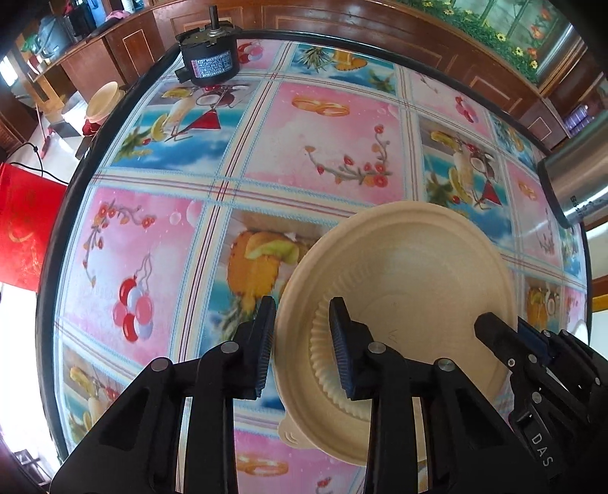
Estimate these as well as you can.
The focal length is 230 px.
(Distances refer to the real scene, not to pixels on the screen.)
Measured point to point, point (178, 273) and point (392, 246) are 0.140 meters apart.
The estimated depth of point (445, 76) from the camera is 0.222 meters.
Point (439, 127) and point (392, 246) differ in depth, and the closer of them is point (392, 246).
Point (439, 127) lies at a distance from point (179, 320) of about 0.291 meters.
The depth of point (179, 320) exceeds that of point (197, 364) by 0.065 meters.
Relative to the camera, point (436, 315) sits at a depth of 0.136 meters.
